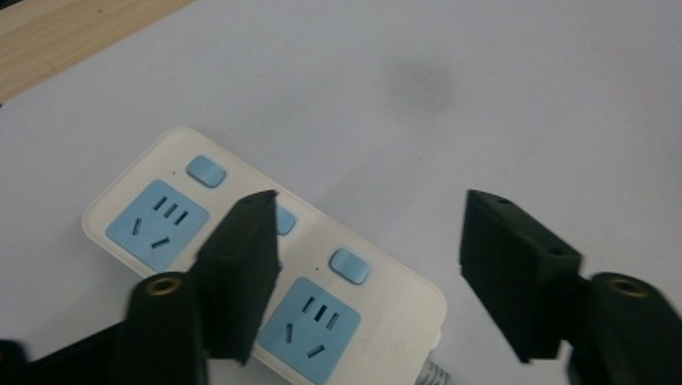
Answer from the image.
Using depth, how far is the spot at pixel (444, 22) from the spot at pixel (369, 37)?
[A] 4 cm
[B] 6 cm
[B]
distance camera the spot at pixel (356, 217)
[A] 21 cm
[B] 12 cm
[A]
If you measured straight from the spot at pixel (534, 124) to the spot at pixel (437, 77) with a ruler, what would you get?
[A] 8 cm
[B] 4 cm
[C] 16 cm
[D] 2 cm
[A]
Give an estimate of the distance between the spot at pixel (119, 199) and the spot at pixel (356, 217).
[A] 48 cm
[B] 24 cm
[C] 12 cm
[C]
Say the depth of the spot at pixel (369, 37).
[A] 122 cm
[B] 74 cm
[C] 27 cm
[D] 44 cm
[C]
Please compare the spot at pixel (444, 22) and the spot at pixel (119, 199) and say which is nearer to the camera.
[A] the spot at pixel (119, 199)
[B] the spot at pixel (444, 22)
[A]
